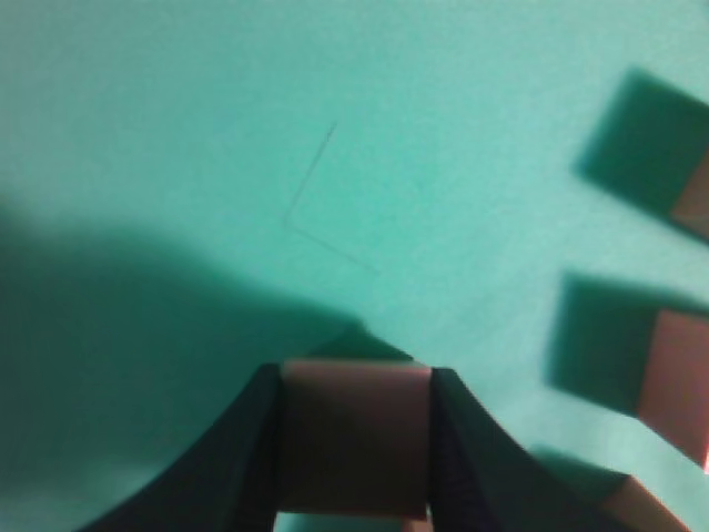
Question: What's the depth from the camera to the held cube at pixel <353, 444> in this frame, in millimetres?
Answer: 106

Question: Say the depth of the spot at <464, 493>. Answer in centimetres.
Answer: 8.8

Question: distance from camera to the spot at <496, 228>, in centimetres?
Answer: 14.2

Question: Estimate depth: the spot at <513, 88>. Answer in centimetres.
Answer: 13.9

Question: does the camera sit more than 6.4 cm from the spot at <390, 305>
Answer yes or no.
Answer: Yes

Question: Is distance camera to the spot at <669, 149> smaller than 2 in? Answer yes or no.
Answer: No

